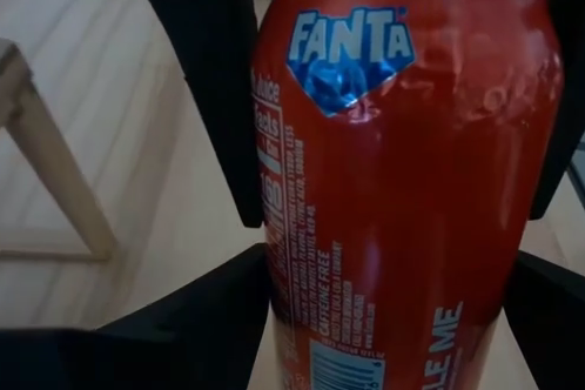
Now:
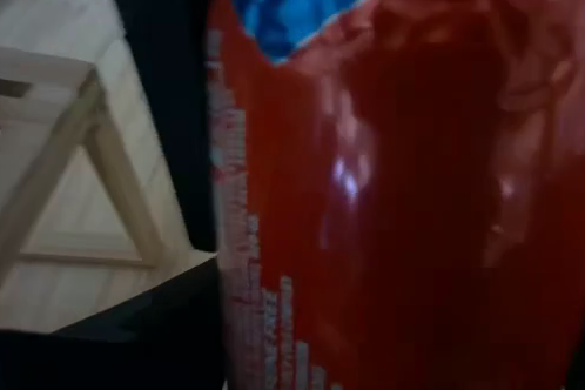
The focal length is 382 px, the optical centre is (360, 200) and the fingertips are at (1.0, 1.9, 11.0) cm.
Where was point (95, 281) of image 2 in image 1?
[41, 276]
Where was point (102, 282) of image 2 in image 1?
[49, 277]
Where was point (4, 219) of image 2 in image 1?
out of view
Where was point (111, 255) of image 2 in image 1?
[57, 249]
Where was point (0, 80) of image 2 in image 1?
out of view
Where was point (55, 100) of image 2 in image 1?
out of view
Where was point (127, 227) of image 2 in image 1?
[70, 219]
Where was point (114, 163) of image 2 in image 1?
[47, 152]
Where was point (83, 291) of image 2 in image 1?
[27, 288]
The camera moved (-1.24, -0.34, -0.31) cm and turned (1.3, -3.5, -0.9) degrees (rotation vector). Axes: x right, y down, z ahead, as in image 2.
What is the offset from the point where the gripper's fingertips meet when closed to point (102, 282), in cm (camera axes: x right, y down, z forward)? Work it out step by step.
Same point in image 1: (49, 277)
Lens distortion: small, but the point shifts too little to triangulate reliably
Estimated depth ≈ 27.3 cm
Right of the camera ≈ -18.7 cm
Down from the camera ≈ 5.9 cm
From the fingertips = (right, down, depth) − fingertips = (-18.7, 5.9, 27.3) − (1.0, 1.9, 11.0) = (-19.7, 4.0, 16.3) cm
Between the fingers? no
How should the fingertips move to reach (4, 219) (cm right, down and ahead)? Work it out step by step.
Same point in image 1: out of view, so can't triangulate
Estimated depth ≈ 12.2 cm
Right of the camera ≈ -11.6 cm
Down from the camera ≈ 0.6 cm
From the fingertips = (right, down, depth) − fingertips = (-11.6, 0.6, 12.2) − (1.0, 1.9, 11.0) = (-12.6, -1.3, 1.2) cm
Between the fingers? no
